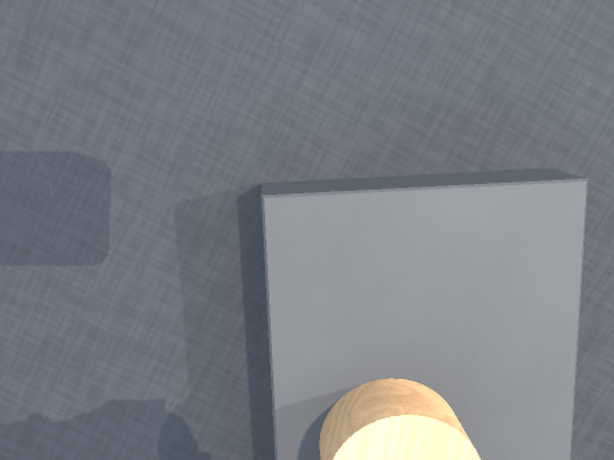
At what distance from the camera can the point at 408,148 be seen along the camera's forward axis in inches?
9.38

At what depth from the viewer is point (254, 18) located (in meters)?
0.227

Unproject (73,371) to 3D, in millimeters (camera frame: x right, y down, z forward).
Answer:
(-86, 52, 247)

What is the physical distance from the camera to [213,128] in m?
0.233

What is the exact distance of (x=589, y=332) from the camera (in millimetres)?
255

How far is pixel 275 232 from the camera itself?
21.0 centimetres

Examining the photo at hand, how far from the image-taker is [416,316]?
21.8 centimetres

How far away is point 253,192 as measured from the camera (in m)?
0.238

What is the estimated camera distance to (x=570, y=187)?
0.698 feet
